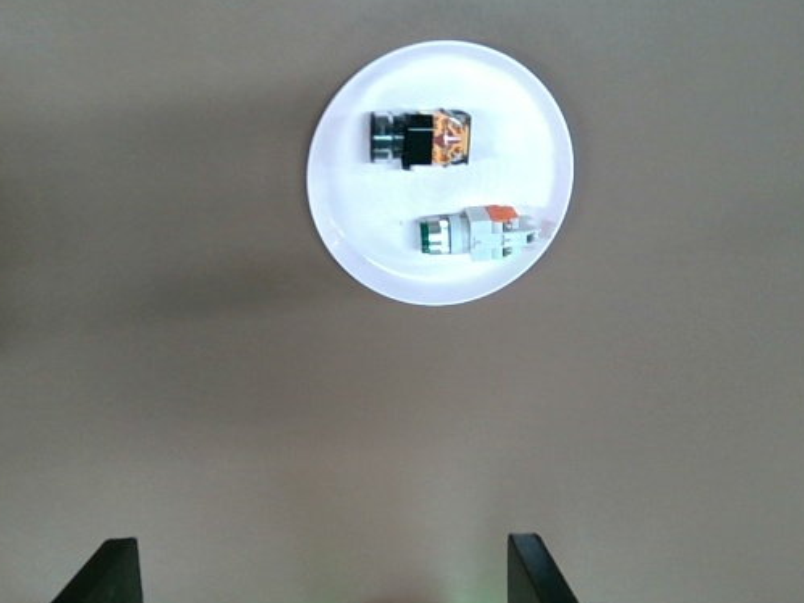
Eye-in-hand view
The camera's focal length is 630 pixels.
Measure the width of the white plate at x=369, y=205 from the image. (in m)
0.184
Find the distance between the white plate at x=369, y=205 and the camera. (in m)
0.456
